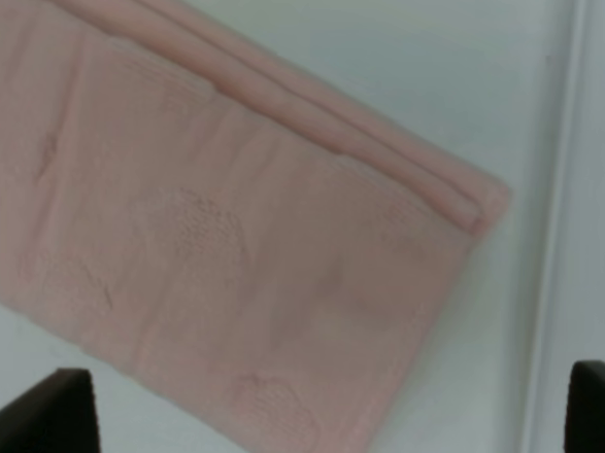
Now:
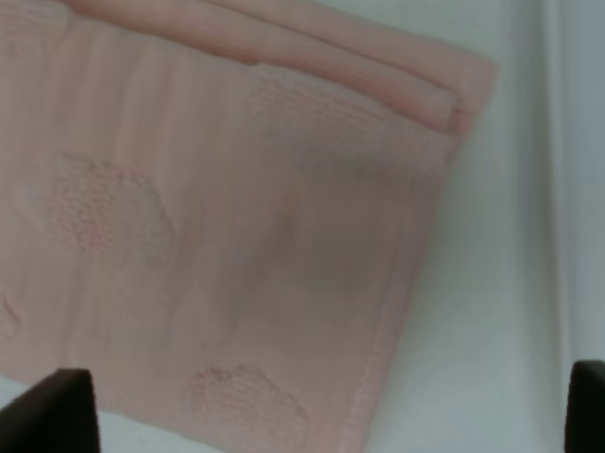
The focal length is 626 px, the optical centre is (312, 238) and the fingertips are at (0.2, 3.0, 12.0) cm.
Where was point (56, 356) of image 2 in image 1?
[132, 340]
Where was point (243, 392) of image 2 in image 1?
[272, 399]
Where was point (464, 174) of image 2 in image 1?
[474, 268]
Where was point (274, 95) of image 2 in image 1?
[349, 179]
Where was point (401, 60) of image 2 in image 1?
[442, 172]
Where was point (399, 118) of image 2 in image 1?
[436, 215]
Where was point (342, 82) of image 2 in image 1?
[399, 181]
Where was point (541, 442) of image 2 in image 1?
out of view
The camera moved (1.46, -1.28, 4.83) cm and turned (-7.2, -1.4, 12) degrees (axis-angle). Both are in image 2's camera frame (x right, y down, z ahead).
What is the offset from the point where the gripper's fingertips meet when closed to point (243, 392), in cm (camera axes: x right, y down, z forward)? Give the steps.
Same point in image 1: (272, 399)
Lens distortion: small
Without the rotation = (272, 399) rotated by (7.2, 1.4, -12) degrees = (313, 321)
Parallax in y = 321 - 392 = -71 px
Pixels from centre = 321 - 238 = 83 px
Depth = (focal length * move down - pixels from centre * move ahead) / parallax = (626 * (-1.28) - 83 * 4.83) / (-71) = (-801.28 - 400.89) / (-71) = -1202.17 / (-71) = 16.9 cm
Right of the camera = (x - centre x) * depth / focal length = (243 - 312) * 16.9 / 626 = -1.9 cm
Down from the camera = (y - centre y) * depth / focal length = (392 - 238) * 16.9 / 626 = 4.2 cm
From the fingertips = (right, down, depth) - fingertips = (-1.9, 4.2, 16.9) - (0.2, 3.0, 12.0) = (-2.1, 1.2, 4.9) cm
Would closing now pinch that exact spot? no
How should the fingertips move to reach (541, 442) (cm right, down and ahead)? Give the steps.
Same point in image 1: out of view, so can't triangulate
Depth by eye ≈ 20.0 cm
Right of the camera ≈ 7.2 cm
Down from the camera ≈ 6.4 cm
From the fingertips = (right, down, depth) - fingertips = (7.2, 6.4, 20.0) - (0.2, 3.0, 12.0) = (7.0, 3.4, 8.0) cm
Would closing now pinch that exact spot? no
